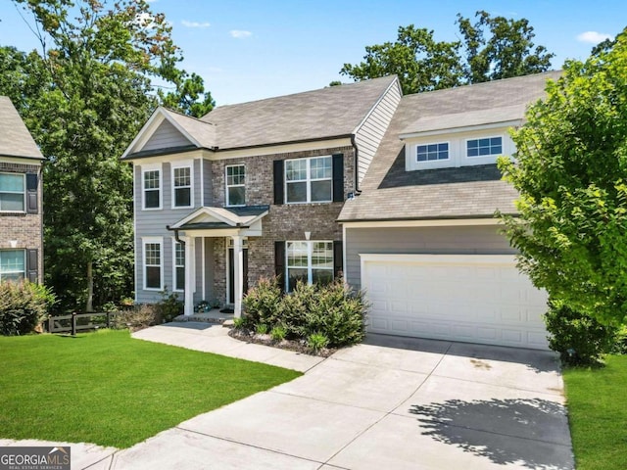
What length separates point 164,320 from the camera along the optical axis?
626 inches

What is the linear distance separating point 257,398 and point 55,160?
774 inches

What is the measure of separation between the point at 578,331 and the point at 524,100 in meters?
9.09

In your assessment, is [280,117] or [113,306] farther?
[113,306]

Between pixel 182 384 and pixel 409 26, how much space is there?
95.8ft

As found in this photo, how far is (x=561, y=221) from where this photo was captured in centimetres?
611

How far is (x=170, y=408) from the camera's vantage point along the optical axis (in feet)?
25.1

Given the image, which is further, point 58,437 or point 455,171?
point 455,171

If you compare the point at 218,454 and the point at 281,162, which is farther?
the point at 281,162

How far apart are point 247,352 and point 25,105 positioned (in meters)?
25.3

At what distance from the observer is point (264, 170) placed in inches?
638

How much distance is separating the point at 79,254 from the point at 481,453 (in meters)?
20.8

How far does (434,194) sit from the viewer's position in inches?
516

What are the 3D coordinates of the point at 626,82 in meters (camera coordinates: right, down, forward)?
(4.33, -2.11, 6.19)

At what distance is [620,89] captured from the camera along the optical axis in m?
6.30

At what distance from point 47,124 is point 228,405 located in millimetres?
22809

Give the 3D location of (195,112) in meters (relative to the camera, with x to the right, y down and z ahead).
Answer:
(-8.28, -8.63, 31.41)

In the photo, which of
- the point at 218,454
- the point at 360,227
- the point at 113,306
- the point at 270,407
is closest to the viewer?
the point at 218,454

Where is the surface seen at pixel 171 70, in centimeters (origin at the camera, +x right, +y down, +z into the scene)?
(-1012, -1180, 3200)

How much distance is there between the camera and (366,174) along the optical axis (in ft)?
50.0

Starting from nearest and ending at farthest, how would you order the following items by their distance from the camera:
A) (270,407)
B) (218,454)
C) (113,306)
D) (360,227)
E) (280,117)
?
(218,454)
(270,407)
(360,227)
(280,117)
(113,306)

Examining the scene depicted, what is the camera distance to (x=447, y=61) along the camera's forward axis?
3081cm

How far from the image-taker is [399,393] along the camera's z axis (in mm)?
8836
